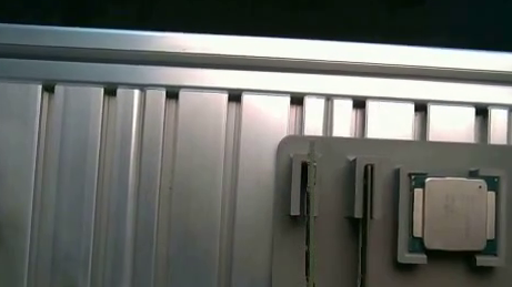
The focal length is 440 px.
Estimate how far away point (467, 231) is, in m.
0.256
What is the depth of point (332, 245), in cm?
26.8
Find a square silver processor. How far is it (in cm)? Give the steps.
Pixel: (453, 201)
Edges: (455, 178), (455, 250)
Span in pixels = 250 − 178 = 72 px
Actual span ≈ 4.2 cm
Distance from the camera = focal length × actual span ÷ span in pixels = 440 × 4.2 ÷ 72 = 25.7 cm
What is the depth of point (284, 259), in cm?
27.0
